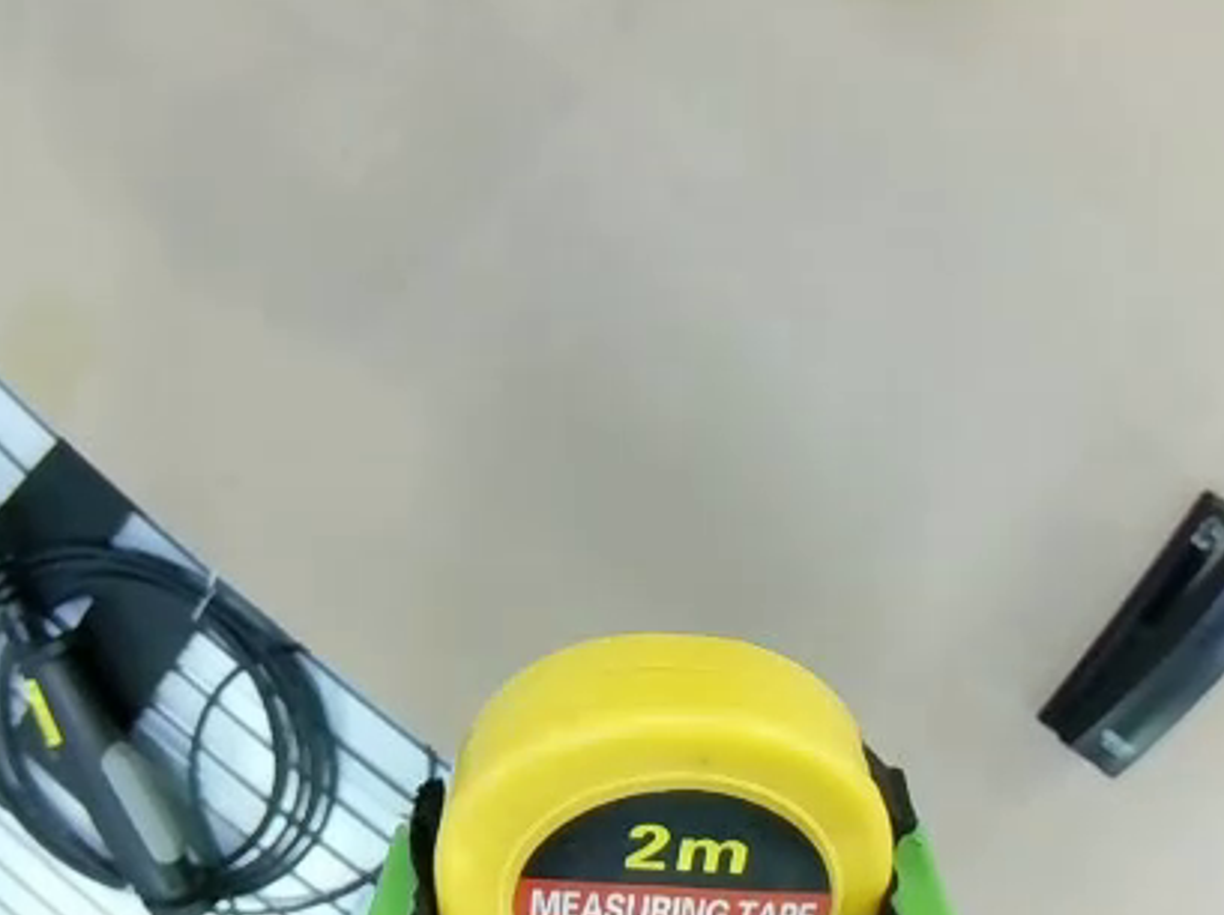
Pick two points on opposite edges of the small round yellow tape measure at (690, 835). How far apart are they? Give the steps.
True span ~ 5.1 cm
Endpoints: (438, 835), (890, 835)
Span in the image = 890 - 438 = 452 px
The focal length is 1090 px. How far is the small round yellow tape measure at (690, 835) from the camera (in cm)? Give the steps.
Distance = focal length * true span / span in the image = 1090 * 5.1 / 452 = 12.3 cm
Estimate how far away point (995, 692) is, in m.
0.42
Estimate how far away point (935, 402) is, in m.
0.40
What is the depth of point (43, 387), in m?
0.40
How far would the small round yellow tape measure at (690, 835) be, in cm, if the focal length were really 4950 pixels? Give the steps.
Distance = focal length * true span / span in the image = 4950 * 5.1 / 452 = 55.9 cm
